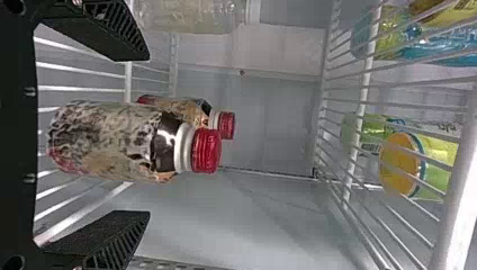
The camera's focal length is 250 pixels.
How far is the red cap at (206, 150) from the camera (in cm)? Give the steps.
Real size ≈ 3.5 cm
Edge pixels: (206, 128), (206, 172)
Size in the image = 172 - 128 = 44 px
Distance = focal length * real size / size in the image = 250 * 3.5 / 44 = 19.9 cm
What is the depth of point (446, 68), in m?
0.426
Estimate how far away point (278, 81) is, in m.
0.471
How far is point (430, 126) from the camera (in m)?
0.292
